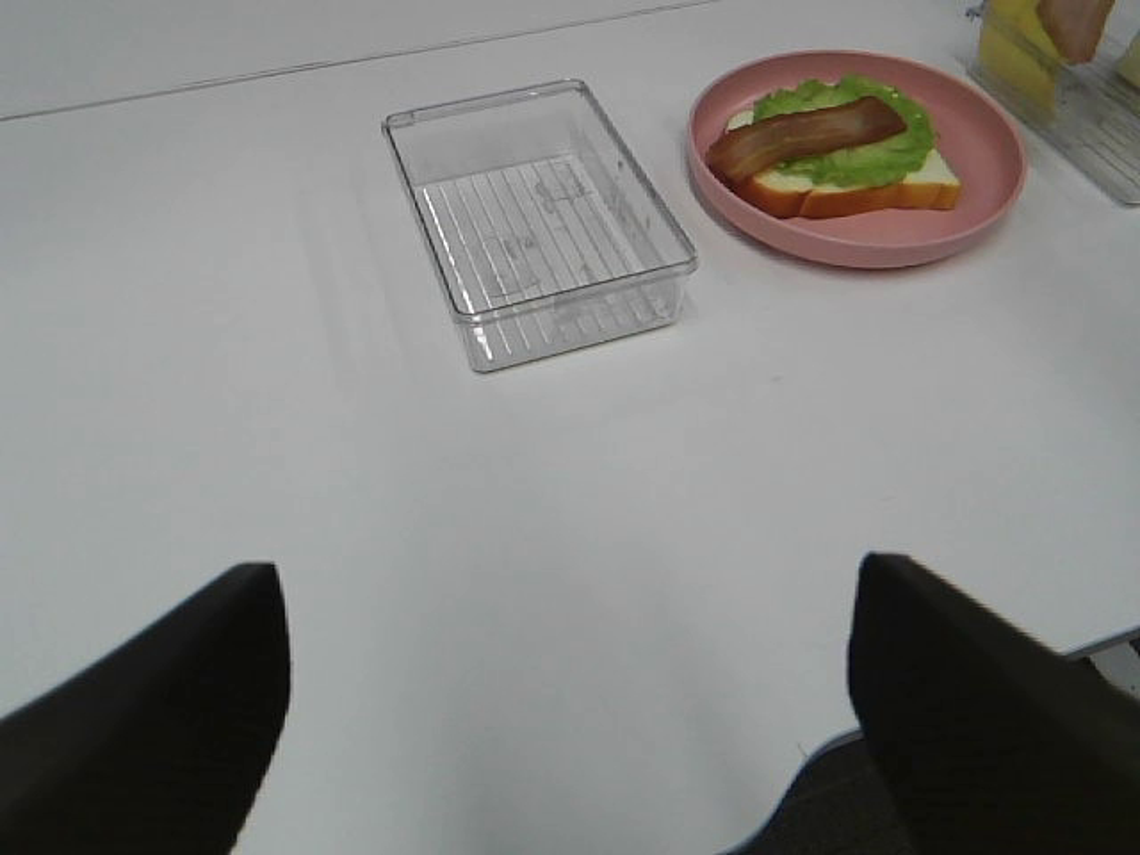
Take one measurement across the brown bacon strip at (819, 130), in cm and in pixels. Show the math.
True span ~ 12.3 cm
Edges: (707, 165), (889, 109)
Span in the image = sqrt((889 - 707)**2 + (165 - 109)**2) = 190 px
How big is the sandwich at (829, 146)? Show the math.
True span ~ 14.5 cm
Edges: (705, 156), (936, 139)
Span in the image = sqrt((936 - 705)**2 + (156 - 139)**2) = 232 px
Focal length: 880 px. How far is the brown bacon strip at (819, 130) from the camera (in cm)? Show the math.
Distance from the camera = focal length * true span / span in the image = 880 * 12.3 / 190 = 57.0 cm
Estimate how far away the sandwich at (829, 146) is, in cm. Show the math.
Distance from the camera = focal length * true span / span in the image = 880 * 14.5 / 232 = 55.0 cm
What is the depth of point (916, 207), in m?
0.555
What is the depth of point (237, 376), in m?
0.471
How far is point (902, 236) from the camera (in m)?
0.539
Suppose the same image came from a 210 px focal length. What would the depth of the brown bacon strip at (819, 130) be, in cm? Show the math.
Distance from the camera = focal length * true span / span in the image = 210 * 12.3 / 190 = 13.6 cm
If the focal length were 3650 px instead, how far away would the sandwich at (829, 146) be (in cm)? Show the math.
Distance from the camera = focal length * true span / span in the image = 3650 * 14.5 / 232 = 228.1 cm
